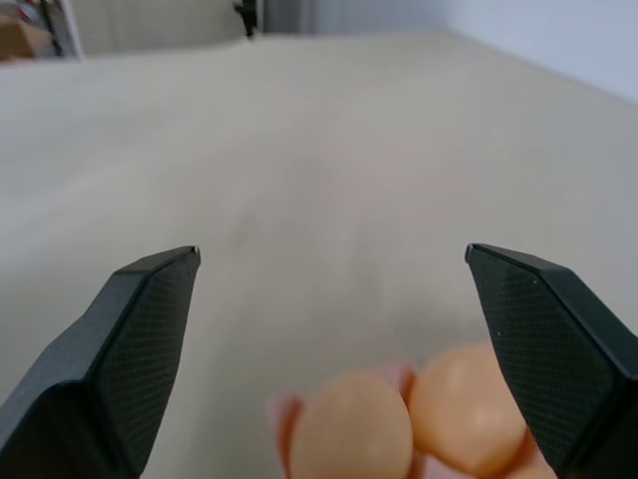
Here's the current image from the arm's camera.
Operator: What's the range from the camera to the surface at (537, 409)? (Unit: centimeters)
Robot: 7.4 centimeters
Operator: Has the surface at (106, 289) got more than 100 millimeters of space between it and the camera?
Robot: no
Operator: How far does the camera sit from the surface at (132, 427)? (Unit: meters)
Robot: 0.065 meters
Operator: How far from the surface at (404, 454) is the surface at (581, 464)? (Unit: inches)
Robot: 2.4 inches
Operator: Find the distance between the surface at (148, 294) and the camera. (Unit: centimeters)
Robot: 7.2 centimeters
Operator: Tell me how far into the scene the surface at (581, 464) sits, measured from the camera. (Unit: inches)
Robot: 2.5 inches
